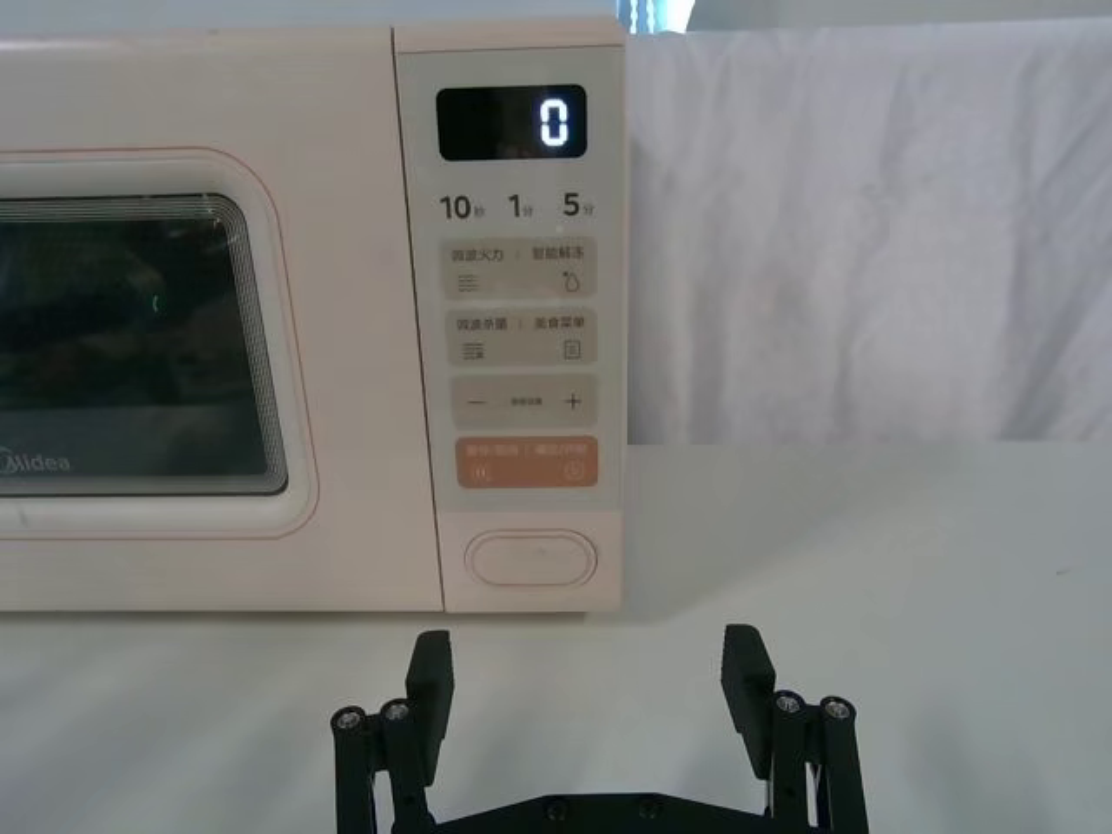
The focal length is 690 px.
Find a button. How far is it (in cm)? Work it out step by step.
Location: (534, 560)
Edge pixels: (466, 559), (596, 559)
Size in pixels = 596 − 466 = 130 px
Real size ≈ 5.7 cm
Depth = focal length × real size ÷ size in pixels = 690 × 5.7 ÷ 130 = 30.3 cm
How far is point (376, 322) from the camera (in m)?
0.264
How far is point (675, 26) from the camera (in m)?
0.646
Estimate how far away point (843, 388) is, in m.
0.587
